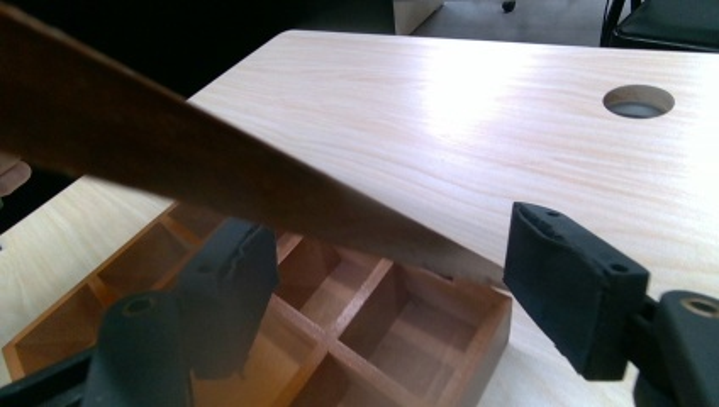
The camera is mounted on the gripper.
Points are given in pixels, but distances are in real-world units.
Pixel (457, 236) and pixel (268, 63) sit about 0.447 metres from each other.
The distance from the camera to pixel (199, 216) is 0.314 metres.
Pixel (163, 204) has a depth from the camera of 0.395 metres.
Pixel (621, 83) lies at a distance from pixel (701, 158) of about 0.107 metres.
The camera is separated from pixel (555, 273) by 0.080 metres.
Looking at pixel (621, 83) and pixel (268, 63), what sits nearer the lens is pixel (621, 83).
The straight-line distance between pixel (163, 204) and pixel (555, 273) is 0.405 metres.
The range from the camera to pixel (701, 158) is 0.260 metres.
